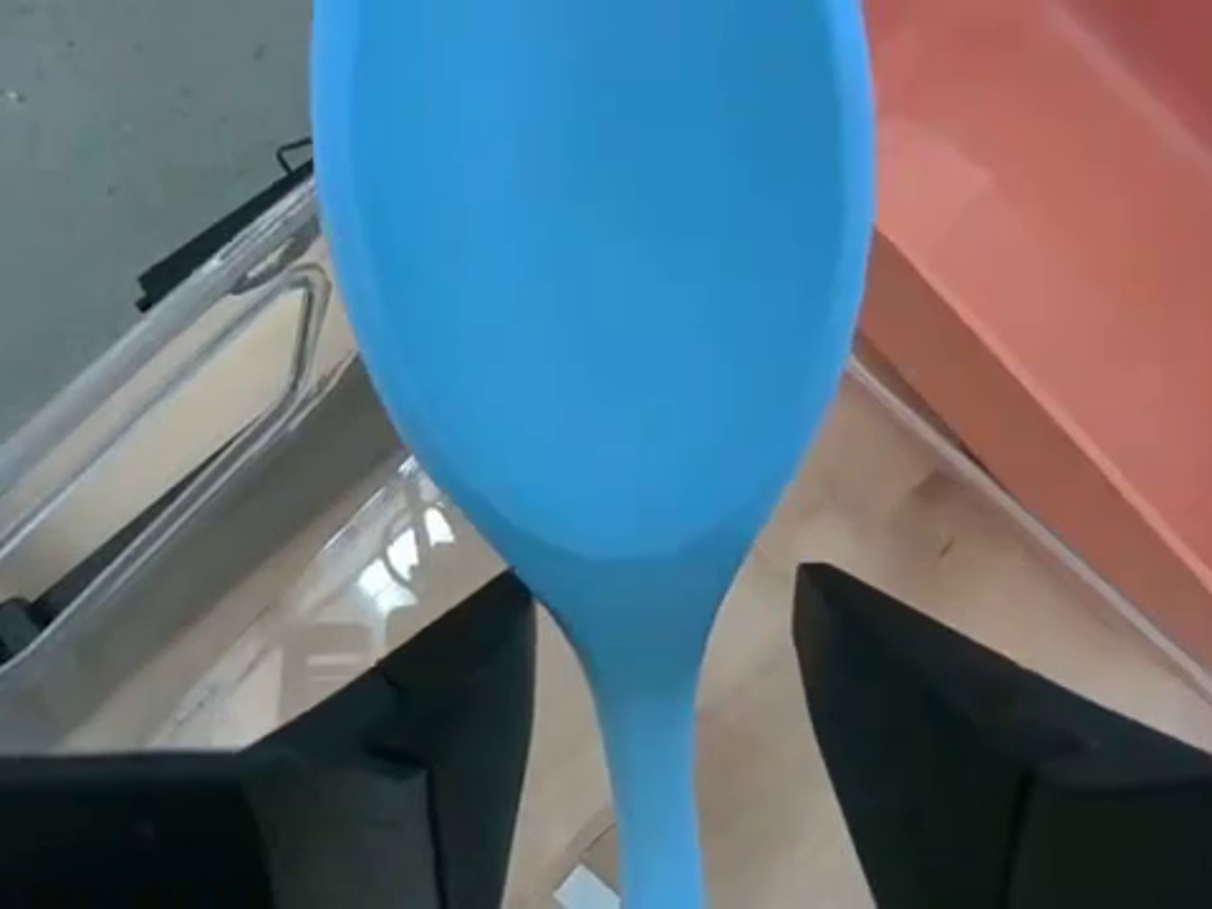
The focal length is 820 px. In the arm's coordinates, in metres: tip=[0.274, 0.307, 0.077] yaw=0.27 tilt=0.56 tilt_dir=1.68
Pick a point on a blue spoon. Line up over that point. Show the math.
Blue spoon: pixel (597, 332)
Spot straight below the gripper: (677, 604)
Offset right in the image ≈ -0.014 m
Offset up in the image ≈ 0.026 m
Image right, in the arm's axes = (cos(yaw), sin(yaw)) = (cos(0.27), sin(0.27)) = (0.964, 0.267)
Image up, in the arm's axes = (-sin(yaw), cos(yaw)) = (-0.267, 0.964)
Move = offset right × image right + offset up × image up = -0.014 × (0.964, 0.267) + 0.026 × (-0.267, 0.964) = (-0.020, 0.021) m
Target = tip + move = (0.274, 0.307) + (-0.020, 0.021) = (0.254, 0.328) m
Length of the move = √((-0.020)² + 0.021²) = 0.029 m
Lined up before the move (within 0.02 m)? 0.029 ≥ 0.02, so no
